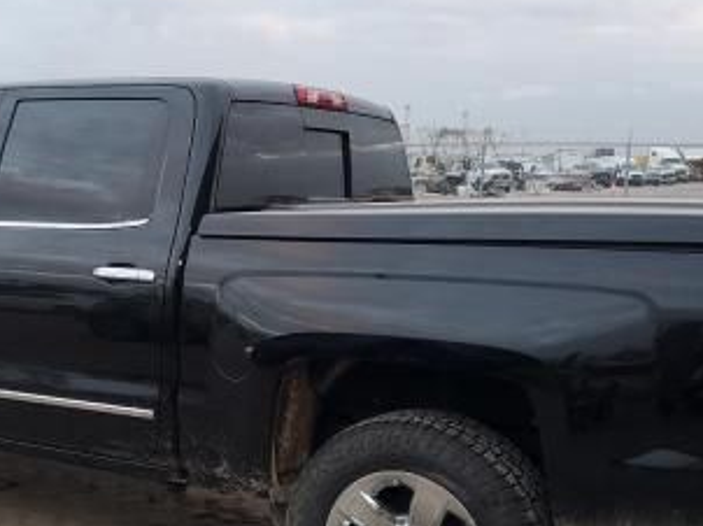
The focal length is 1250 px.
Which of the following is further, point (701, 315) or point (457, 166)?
point (457, 166)

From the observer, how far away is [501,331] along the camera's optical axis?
141 inches

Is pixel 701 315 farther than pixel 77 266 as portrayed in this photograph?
No

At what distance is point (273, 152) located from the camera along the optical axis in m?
4.69

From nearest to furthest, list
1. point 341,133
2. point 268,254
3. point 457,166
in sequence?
point 268,254, point 341,133, point 457,166

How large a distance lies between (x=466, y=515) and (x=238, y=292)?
1.04 metres

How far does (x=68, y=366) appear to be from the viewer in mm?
4412

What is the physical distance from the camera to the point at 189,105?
4435 millimetres

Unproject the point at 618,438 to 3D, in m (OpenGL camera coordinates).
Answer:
(0.73, -0.48, -3.48)

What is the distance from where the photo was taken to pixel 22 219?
462cm

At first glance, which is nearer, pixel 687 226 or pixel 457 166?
pixel 687 226

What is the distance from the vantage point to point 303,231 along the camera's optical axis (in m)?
3.99

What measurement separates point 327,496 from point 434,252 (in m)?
0.82

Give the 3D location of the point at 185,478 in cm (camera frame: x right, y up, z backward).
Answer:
(-58, -75, -430)

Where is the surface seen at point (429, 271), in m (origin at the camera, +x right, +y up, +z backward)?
(0.23, -0.03, -3.75)

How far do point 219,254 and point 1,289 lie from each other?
3.12 ft

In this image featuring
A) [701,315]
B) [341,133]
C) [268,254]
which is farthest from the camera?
[341,133]

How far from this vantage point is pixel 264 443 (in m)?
4.07

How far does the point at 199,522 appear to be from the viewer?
214 inches

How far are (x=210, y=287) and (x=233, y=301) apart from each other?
0.11 meters

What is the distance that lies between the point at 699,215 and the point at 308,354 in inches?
48.5

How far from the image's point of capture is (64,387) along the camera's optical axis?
4.42 m

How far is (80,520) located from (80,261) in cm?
155
